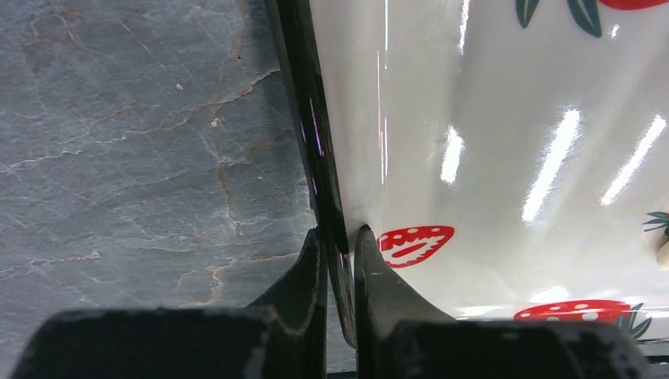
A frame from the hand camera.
By my estimate, the spot at pixel (303, 227) is 16.0 cm from the camera.
The segment joining the spot at pixel (82, 123) and the spot at pixel (560, 242) has a length of 18.9 cm.
Between the spot at pixel (477, 24) and the spot at pixel (560, 242), the lens is nearest to the spot at pixel (477, 24).
Relative to the camera, the spot at pixel (291, 58) sits at a depth of 10.0 cm.
The range from the camera to the spot at pixel (479, 50) is 9.8 cm.
Of the spot at pixel (82, 123) and the spot at pixel (148, 32), the more distant from the viewpoint is the spot at pixel (82, 123).
